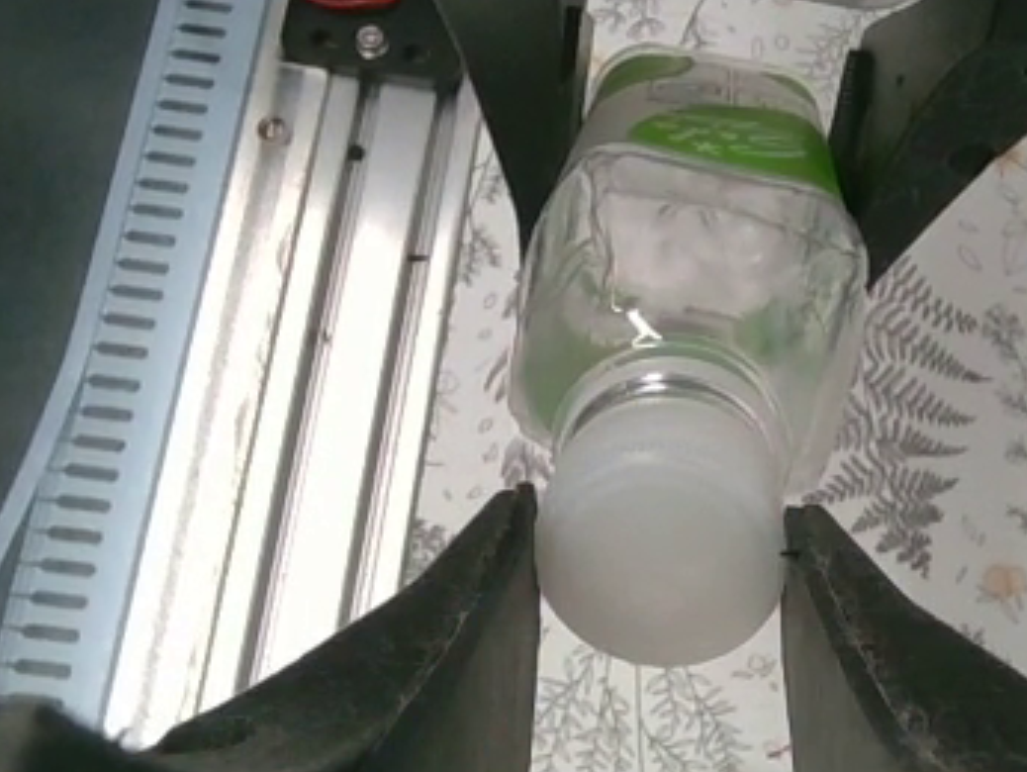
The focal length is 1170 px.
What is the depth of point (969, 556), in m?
0.440
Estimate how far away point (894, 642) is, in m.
0.096
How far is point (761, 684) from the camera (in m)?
0.417
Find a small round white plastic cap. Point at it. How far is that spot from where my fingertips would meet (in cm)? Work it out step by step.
Where the fingertips would meet: pixel (665, 529), depth: about 14.9 cm
Small round white plastic cap: pixel (663, 509), depth: about 13.9 cm
Forward = object depth - fingertip depth = 13.9 - 14.9 = -1.0 cm
Right of the fingertips: about 0.0 cm
Down from the fingertips: about -0.4 cm
Total distance = sqrt(forward^2 + right^2 + down^2) = sqrt((-1.0)^2 + 0.0^2 + (-0.4)^2) = 1.1 cm
